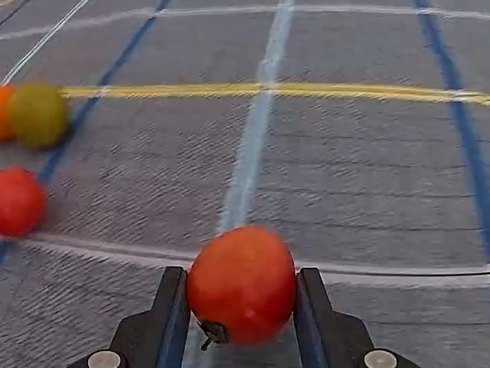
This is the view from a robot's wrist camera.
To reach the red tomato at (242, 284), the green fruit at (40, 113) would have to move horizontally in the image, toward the right.
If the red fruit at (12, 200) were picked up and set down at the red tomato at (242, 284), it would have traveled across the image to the right.
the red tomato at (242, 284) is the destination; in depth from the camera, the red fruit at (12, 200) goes closer
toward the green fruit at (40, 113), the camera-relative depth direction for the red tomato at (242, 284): farther
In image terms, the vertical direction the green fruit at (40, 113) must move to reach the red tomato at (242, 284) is down.
